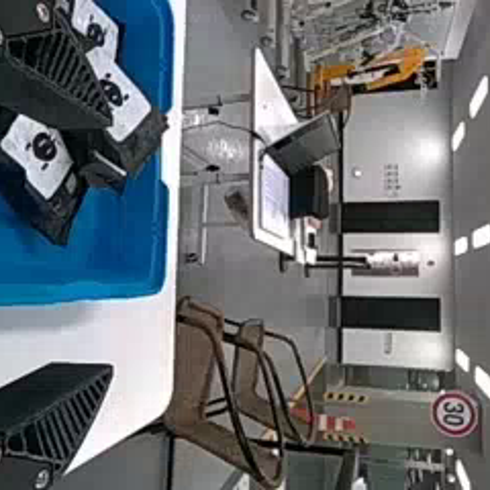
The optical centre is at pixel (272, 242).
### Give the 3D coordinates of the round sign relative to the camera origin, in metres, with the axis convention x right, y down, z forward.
(1.872, 1.717, 4.544)

